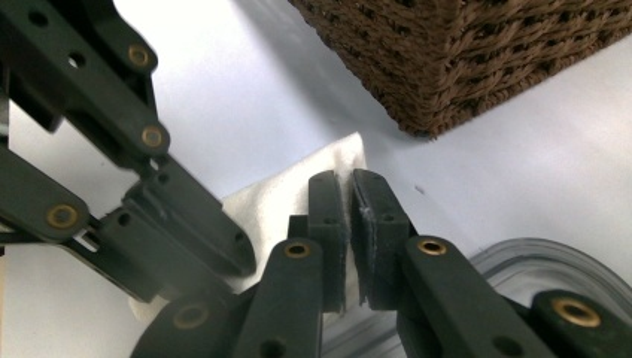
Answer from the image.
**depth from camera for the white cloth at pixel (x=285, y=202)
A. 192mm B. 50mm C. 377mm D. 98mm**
D

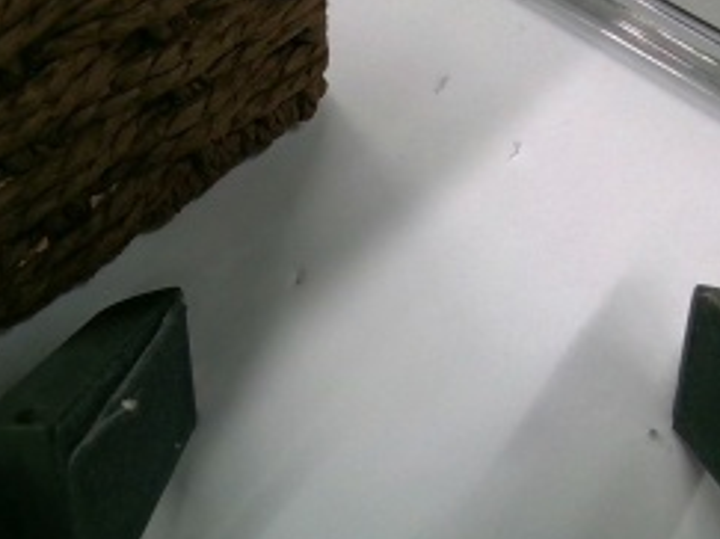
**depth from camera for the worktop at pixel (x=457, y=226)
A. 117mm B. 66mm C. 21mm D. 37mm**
A

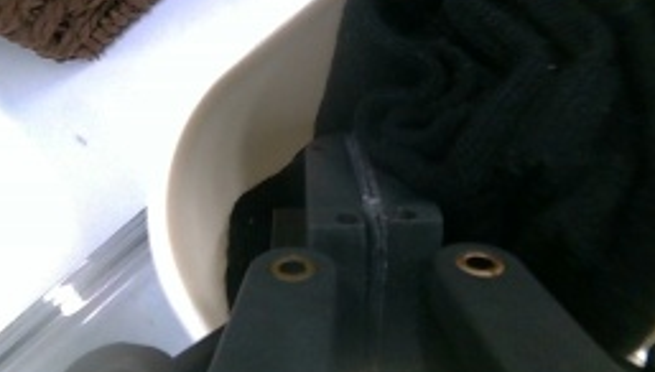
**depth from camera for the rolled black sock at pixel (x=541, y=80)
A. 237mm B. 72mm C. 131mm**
B

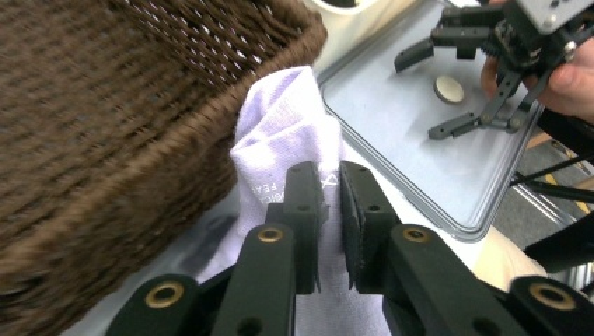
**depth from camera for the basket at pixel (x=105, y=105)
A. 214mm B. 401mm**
A

